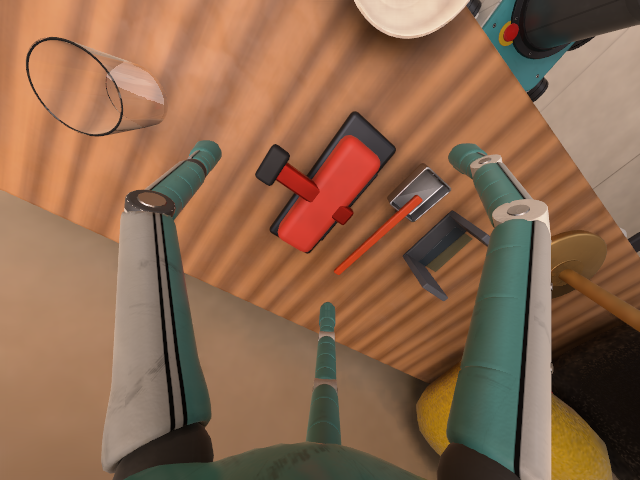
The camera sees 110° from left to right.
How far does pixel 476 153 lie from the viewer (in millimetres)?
126

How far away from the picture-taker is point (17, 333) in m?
0.290

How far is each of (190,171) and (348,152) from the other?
18.1 centimetres

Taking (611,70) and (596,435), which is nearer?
(596,435)

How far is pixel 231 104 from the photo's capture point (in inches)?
10.92

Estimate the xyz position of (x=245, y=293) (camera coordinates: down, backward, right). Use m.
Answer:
(0.103, -0.432, -0.143)

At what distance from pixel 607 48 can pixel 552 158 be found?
1.184 m

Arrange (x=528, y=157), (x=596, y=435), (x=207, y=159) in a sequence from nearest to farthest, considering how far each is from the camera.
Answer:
(x=207, y=159) < (x=528, y=157) < (x=596, y=435)

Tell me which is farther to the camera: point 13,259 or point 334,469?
point 13,259

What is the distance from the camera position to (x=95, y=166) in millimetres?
306

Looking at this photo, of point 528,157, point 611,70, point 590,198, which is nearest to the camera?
point 528,157

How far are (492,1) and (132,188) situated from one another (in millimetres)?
903

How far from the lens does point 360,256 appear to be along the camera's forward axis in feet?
1.314

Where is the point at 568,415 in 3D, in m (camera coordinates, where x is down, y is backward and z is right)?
(0.339, -0.433, 0.480)

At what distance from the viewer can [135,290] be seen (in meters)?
0.055

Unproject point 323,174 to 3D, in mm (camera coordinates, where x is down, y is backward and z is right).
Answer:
(-77, -264, 4)

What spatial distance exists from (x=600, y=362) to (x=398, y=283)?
482 mm

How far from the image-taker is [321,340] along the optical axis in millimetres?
177

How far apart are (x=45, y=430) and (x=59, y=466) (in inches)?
1.66

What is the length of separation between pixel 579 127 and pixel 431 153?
1.335 metres

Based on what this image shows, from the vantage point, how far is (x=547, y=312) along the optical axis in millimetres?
51

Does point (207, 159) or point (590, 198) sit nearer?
point (207, 159)

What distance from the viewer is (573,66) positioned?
0.924 m
